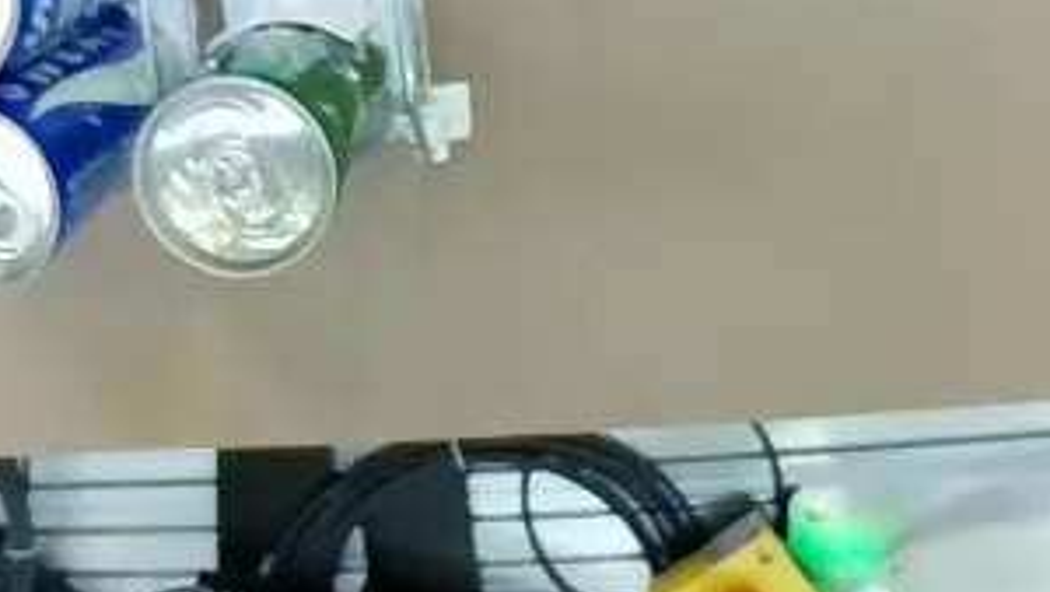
depth at the green can at x=250, y=148 - 30.6 cm
object width the green can at x=250, y=148 - 4.6 cm
